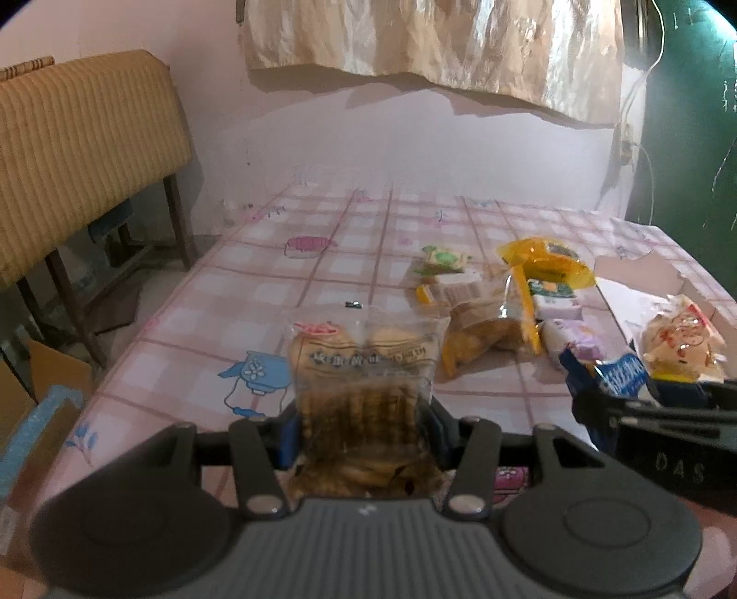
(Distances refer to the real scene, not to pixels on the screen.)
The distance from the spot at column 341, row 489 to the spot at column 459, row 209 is 50 centimeters.
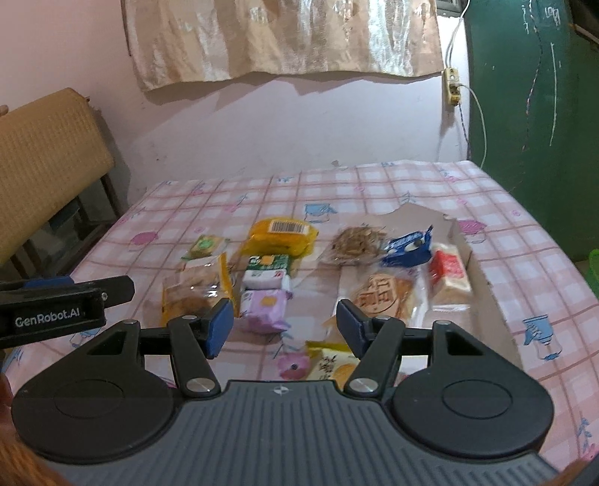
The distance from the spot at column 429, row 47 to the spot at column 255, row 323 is 113 centimeters.
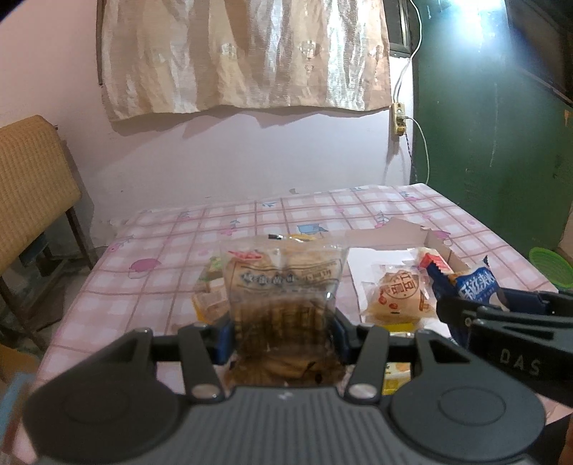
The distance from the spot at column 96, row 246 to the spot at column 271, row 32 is 125 centimeters.
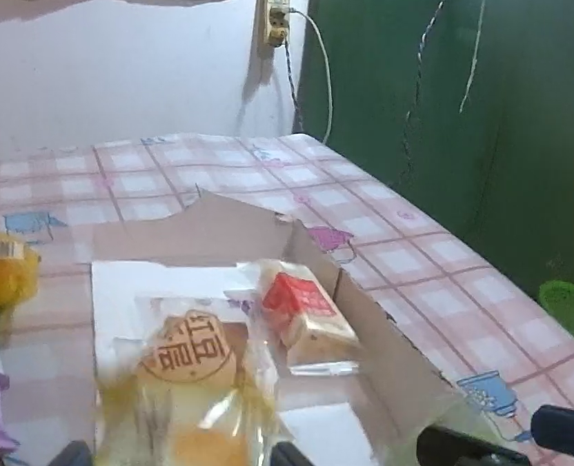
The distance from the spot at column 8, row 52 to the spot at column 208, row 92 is 46 centimeters.
